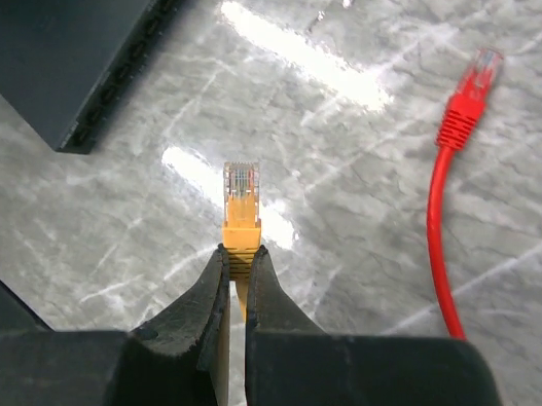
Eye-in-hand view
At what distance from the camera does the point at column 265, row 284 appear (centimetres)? Approximately 10.7 centimetres.
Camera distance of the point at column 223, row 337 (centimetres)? 8.8 centimetres from the camera.
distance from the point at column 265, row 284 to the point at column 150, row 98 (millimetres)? Around 158 millimetres, point to point.
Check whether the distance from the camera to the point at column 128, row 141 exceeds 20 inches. no
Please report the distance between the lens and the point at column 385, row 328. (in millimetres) About 194 millimetres from the camera.
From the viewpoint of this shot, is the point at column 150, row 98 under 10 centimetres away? no
